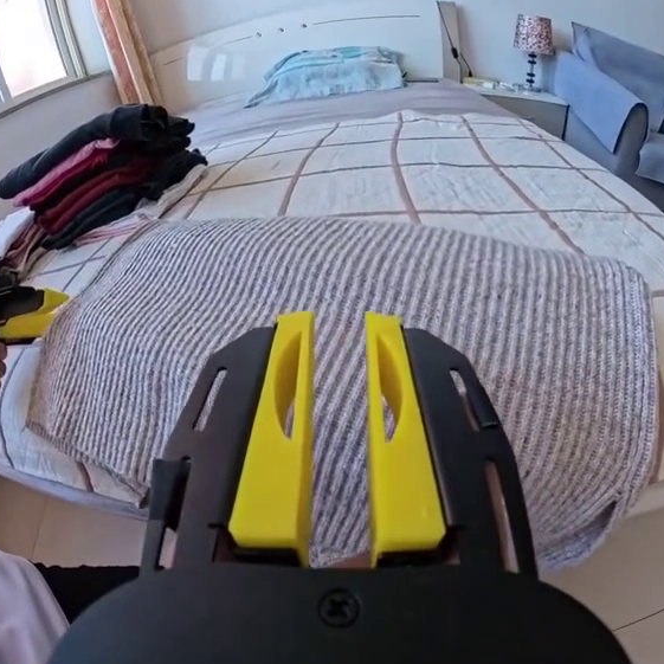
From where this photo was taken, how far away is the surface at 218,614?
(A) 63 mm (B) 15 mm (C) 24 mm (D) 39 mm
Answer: D
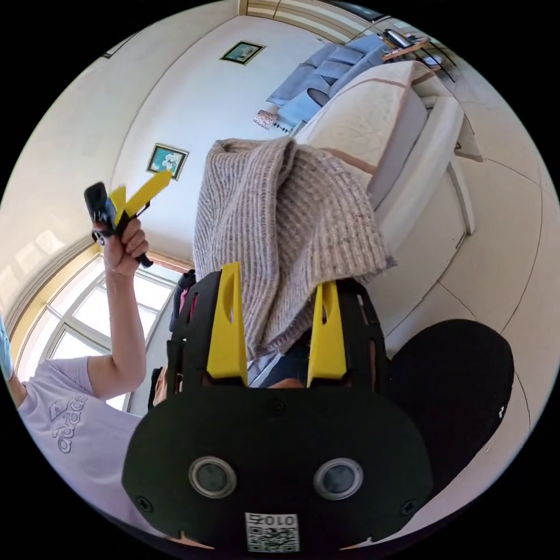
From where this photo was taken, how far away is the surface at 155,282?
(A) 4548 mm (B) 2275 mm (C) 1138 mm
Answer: B
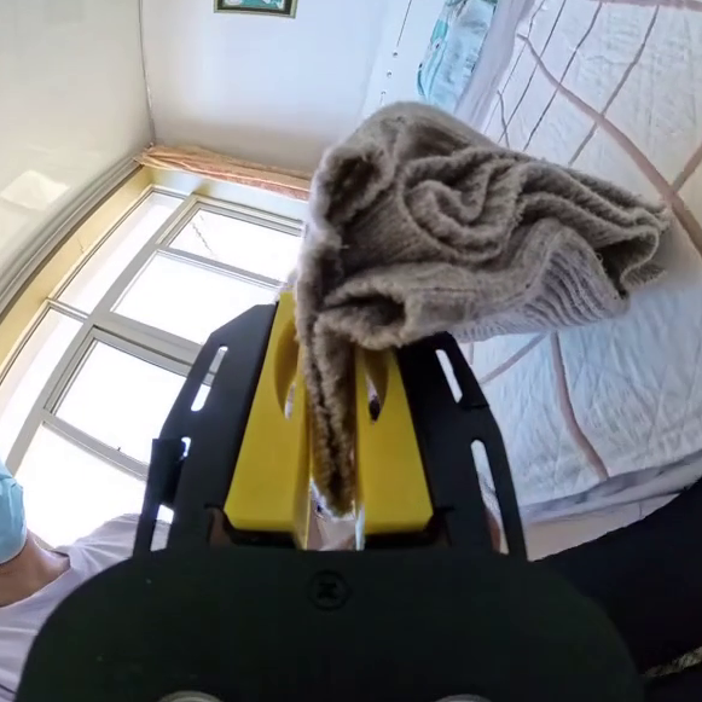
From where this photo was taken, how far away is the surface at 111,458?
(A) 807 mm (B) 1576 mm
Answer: B
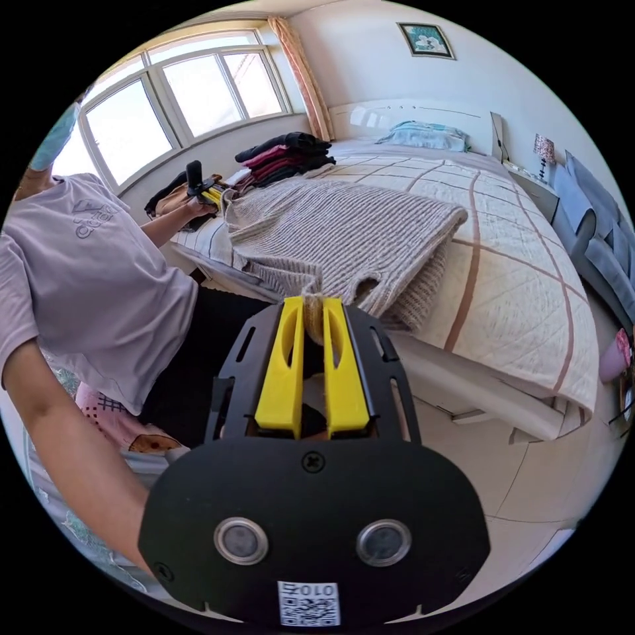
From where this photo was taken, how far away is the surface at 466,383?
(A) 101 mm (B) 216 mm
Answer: B
